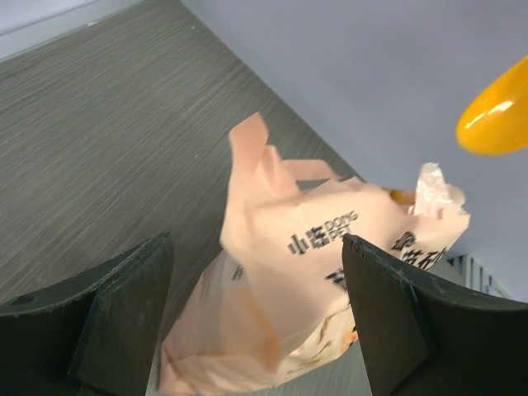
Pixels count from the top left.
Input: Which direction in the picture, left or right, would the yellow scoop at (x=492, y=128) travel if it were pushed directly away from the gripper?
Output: right
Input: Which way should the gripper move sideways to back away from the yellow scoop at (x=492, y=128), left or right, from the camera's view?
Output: left
